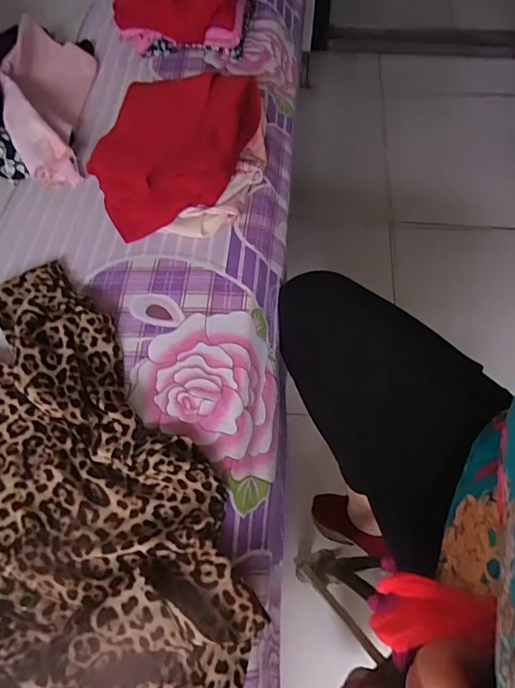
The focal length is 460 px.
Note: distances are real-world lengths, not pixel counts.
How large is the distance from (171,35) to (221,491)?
684 millimetres

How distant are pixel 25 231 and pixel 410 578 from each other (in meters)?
0.600

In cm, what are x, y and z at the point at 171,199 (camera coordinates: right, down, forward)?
(-10.6, -17.8, 57.5)

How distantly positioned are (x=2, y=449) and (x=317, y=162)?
120.8 cm

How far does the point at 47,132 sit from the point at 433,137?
146.5 centimetres

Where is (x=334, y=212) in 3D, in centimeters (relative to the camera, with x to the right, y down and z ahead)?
(23.4, -40.0, 141.5)

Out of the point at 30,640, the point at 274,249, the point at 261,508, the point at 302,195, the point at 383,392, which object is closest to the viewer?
the point at 30,640

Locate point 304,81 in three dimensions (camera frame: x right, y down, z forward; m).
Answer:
(0.160, -0.891, 1.581)

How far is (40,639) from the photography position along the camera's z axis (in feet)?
1.268

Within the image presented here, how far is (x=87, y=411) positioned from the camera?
0.459 meters

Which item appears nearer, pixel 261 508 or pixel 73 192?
pixel 261 508

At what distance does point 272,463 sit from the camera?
0.504m

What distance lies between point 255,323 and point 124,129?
0.944 ft

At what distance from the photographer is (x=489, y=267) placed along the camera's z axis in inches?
54.32

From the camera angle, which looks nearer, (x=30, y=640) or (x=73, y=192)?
(x=30, y=640)

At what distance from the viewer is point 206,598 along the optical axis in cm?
39.7

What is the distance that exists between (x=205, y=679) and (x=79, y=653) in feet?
0.337

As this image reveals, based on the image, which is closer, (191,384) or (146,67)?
(191,384)

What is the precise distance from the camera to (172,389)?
1.639ft

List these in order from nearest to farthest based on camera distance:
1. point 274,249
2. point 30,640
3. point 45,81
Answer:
point 30,640, point 274,249, point 45,81

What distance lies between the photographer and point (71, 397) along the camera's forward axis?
46.2 centimetres

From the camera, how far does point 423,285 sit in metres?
1.549

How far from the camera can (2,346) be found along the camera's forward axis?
53.4 centimetres
